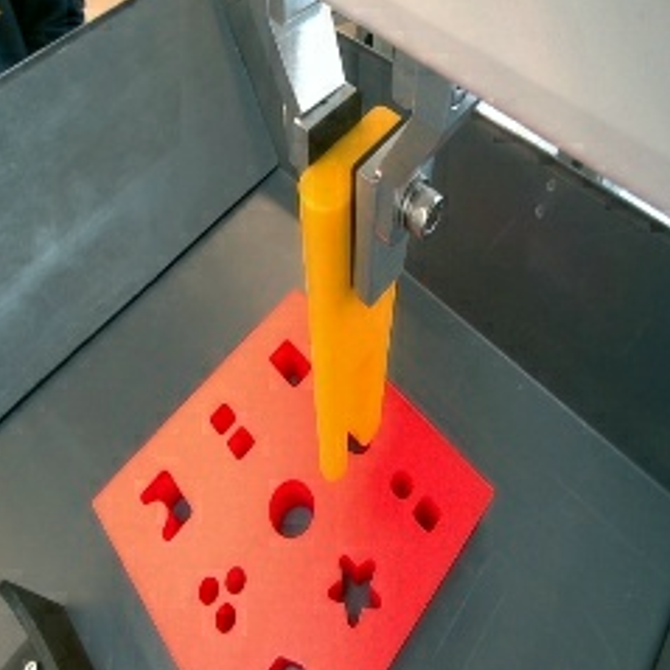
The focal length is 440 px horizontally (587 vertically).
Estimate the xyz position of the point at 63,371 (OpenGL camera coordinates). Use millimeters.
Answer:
(-292, -29, -461)

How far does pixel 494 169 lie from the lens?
1.290ft

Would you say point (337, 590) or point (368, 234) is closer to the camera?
point (368, 234)

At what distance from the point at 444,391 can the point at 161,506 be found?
271 mm

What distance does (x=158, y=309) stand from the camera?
49.2cm

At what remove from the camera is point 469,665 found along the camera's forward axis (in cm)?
33.3

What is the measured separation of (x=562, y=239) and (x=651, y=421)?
14.1 cm

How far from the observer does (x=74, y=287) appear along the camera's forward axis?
46.1 centimetres

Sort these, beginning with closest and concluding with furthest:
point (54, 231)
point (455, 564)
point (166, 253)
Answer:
point (455, 564), point (54, 231), point (166, 253)

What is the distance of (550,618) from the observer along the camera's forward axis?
13.60 inches

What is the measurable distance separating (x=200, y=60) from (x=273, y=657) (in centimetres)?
47.2

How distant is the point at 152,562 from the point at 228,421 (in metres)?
0.10

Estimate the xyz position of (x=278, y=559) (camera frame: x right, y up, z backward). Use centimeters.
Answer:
(-4.2, -12.6, -32.4)

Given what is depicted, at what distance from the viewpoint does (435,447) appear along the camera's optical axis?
1.180ft

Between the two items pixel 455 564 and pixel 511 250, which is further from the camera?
pixel 511 250

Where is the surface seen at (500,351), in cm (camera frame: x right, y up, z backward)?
(17.1, -1.3, -45.3)

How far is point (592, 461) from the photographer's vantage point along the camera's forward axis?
400mm

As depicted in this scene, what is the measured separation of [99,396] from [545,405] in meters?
0.45

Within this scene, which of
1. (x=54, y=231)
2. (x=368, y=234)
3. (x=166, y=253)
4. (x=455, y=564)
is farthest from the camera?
(x=166, y=253)

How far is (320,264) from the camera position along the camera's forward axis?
0.457 feet

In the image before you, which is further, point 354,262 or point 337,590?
point 337,590

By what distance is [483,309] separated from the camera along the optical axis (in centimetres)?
45.2

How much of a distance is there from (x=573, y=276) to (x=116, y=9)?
486mm
